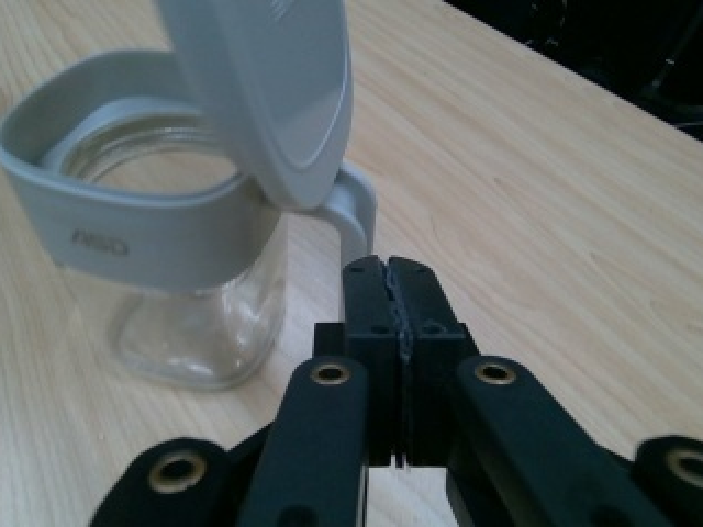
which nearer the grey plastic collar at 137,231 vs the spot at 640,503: spot at 640,503
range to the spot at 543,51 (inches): 67.3
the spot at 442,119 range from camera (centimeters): 35.1
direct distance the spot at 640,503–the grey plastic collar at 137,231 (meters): 0.118
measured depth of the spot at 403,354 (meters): 0.081
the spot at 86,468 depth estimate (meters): 0.171
